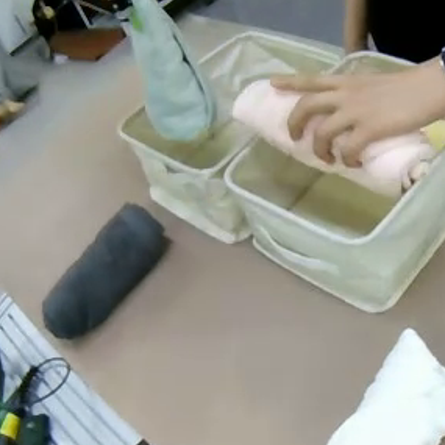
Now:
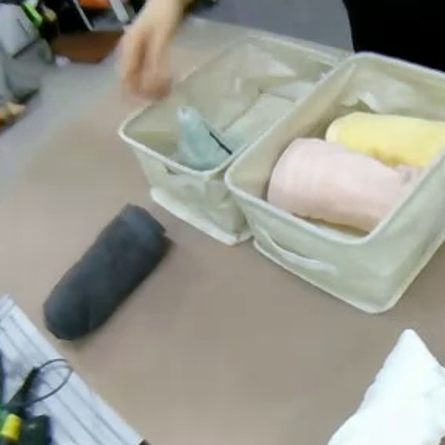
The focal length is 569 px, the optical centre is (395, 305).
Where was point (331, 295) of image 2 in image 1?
[331, 295]
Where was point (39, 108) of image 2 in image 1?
[37, 106]
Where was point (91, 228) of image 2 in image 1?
[90, 227]
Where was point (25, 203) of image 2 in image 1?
[24, 202]
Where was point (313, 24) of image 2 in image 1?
[313, 21]
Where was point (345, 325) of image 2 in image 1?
[345, 324]
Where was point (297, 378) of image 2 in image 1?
[297, 377]
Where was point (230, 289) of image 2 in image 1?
[229, 288]
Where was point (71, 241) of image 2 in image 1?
[70, 239]
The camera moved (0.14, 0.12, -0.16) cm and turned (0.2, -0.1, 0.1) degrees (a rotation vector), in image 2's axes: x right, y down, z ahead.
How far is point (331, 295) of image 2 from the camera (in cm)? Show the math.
Same point in image 1: (331, 295)
Lens distortion: small
Corrected for the turn = (331, 295) rotated by (-0.2, 0.1, -0.1) degrees = (332, 297)
Parallax in y = 297 − 295 = 2 px, too small to triangulate
Depth by eye ≈ 69.2 cm
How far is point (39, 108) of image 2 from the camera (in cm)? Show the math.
Same point in image 1: (37, 106)
Lens distortion: too large to triangulate
Depth by eye ≈ 257.9 cm
